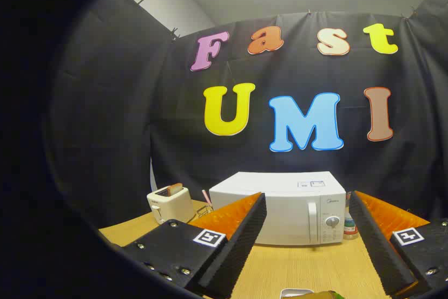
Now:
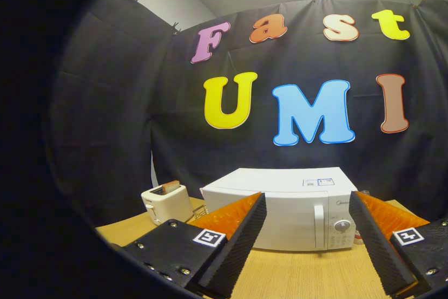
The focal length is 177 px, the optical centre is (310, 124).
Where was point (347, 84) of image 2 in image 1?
[337, 96]
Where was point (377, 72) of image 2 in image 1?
[365, 85]
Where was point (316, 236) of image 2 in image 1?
[310, 231]
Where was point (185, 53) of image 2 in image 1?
[184, 60]
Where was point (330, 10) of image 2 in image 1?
[325, 23]
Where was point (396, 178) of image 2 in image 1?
[381, 182]
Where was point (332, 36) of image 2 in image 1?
[325, 50]
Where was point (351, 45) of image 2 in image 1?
[343, 59]
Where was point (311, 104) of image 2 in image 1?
[304, 115]
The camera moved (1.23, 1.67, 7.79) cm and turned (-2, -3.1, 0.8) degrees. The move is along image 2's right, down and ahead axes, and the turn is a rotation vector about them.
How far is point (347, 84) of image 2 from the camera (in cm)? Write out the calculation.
Same point in image 1: (337, 96)
Lens distortion: too large to triangulate
Depth by eye ≈ 76.0 cm
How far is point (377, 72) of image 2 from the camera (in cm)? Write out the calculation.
Same point in image 1: (365, 85)
Lens distortion: too large to triangulate
Depth by eye ≈ 75.9 cm
